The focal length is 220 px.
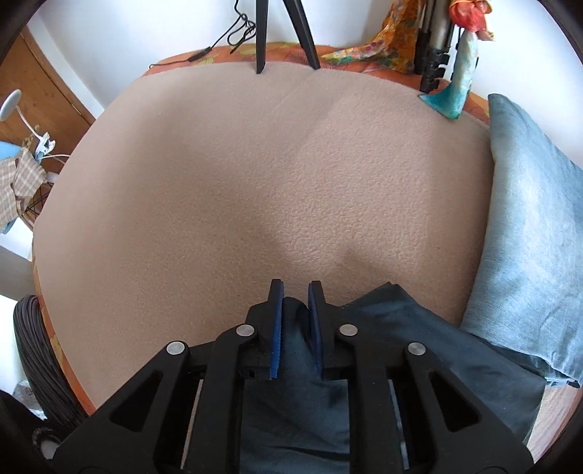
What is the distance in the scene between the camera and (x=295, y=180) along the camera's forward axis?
181mm

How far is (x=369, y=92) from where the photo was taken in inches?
8.33

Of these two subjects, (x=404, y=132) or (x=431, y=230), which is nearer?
(x=431, y=230)

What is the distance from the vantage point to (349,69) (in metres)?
0.234

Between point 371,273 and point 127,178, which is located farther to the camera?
point 127,178

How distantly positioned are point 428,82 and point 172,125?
0.324 meters

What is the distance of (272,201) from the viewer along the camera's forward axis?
177 mm

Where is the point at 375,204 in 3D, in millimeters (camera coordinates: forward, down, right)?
(163, -20, 63)

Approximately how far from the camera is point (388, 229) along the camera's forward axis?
15.5 centimetres

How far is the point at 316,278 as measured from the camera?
0.151 meters

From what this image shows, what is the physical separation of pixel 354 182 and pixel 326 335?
5.06 inches

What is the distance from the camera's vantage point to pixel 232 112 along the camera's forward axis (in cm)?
22.9

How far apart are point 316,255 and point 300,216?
0.032 meters

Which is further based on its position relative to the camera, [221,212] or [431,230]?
[221,212]

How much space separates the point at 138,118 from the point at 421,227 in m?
0.427

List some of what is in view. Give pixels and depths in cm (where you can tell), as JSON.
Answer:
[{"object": "light blue cushion", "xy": [532, 226]}, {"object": "beige blanket", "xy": [254, 175], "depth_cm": 18.9}, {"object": "figurine", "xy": [459, 84], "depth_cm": 14.7}, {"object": "pants", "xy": [295, 321]}]

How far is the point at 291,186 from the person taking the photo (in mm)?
179

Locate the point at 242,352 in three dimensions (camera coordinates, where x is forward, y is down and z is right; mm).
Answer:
(70, 43, -18)
